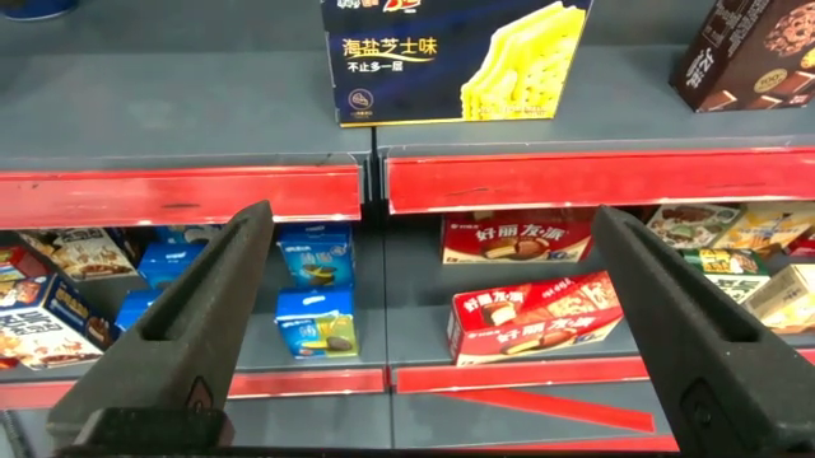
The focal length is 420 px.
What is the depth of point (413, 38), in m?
0.270
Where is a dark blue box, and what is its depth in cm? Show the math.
Location: (453, 57)
Opposite edges: (330, 63), (571, 63)
Apparent span = 571 - 330 = 241 px
Real span ≈ 16.4 cm
Distance = focal length · real span / apparent span = 420 · 16.4 / 241 = 28.6 cm
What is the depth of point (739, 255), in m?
0.561
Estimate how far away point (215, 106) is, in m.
0.332
